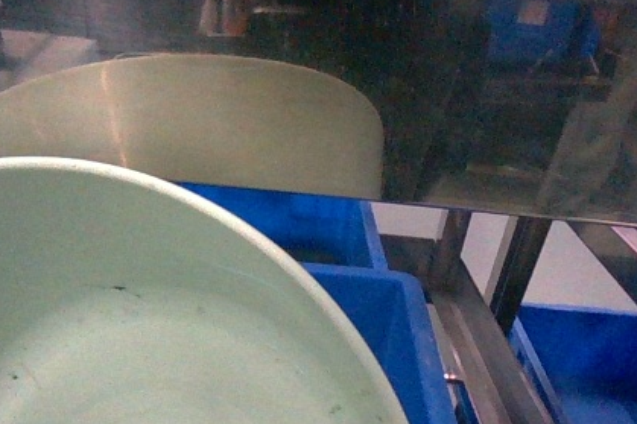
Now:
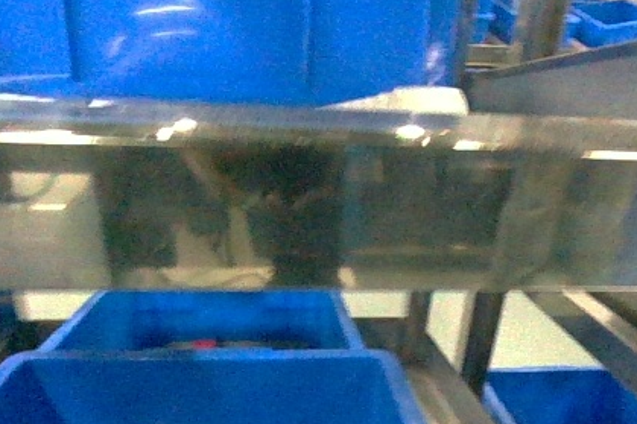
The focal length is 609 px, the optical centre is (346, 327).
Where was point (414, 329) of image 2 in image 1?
[447, 252]
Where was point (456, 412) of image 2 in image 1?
[478, 344]
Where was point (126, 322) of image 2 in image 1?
hidden
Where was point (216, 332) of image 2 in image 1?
hidden
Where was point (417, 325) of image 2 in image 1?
[450, 249]
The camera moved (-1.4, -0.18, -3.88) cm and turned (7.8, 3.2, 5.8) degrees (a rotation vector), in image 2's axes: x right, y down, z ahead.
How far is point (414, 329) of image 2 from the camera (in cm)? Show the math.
Same point in image 1: (447, 252)
Lens distortion: small
With the camera's turn undone = (447, 252) rotated by (-7.8, -3.2, -5.8) degrees = (408, 327)
Disparity in x = 408 - 414 = -6 px, too small to triangulate
Depth by eye ~ 102.8 cm
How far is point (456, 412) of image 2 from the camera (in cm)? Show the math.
Same point in image 1: (478, 344)
Lens distortion: small
With the camera's turn undone = (478, 344) rotated by (-7.8, -3.2, -5.8) degrees = (449, 415)
Disparity in x = 449 - 456 = -7 px, too small to triangulate
Depth by eye ~ 86.5 cm
